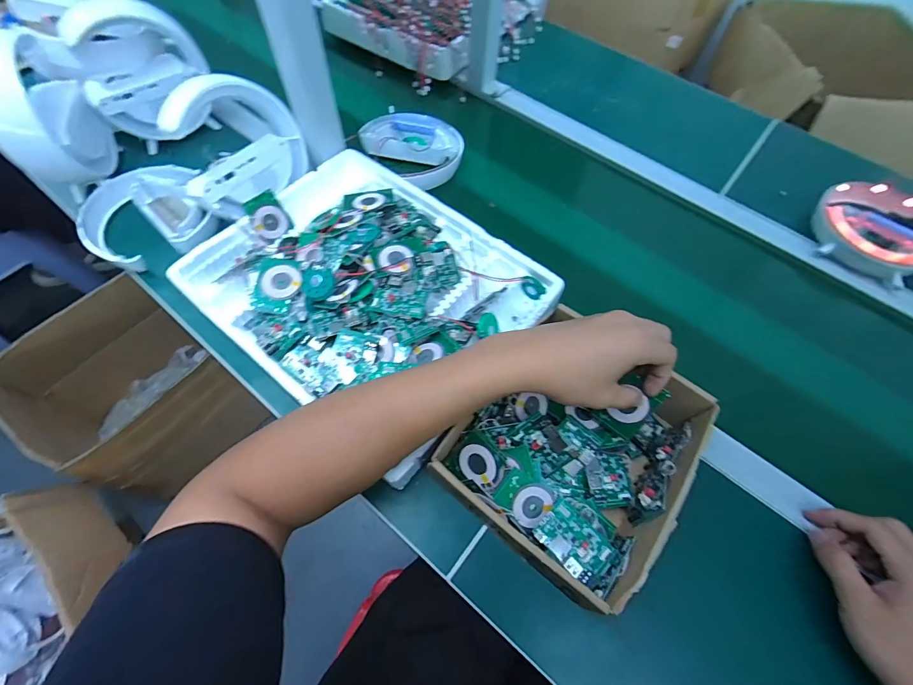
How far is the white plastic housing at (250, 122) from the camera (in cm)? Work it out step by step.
Opposite edges: (196, 75), (259, 193)
Actual size ≈ 15.2 cm
Size in the image = √((259 − 196)² + (193 − 75)²) = 134 px
Focal length ≈ 400 px
Distance = focal length × actual size ÷ size in the image = 400 × 15.2 ÷ 134 = 45.4 cm
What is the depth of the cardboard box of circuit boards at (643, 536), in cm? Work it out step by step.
Opposite edges: (450, 430), (638, 593)
Actual size ≈ 23.5 cm
Size in the image = √((638 − 450)² + (593 − 430)²) = 249 px
Distance = focal length × actual size ÷ size in the image = 400 × 23.5 ÷ 249 = 37.8 cm
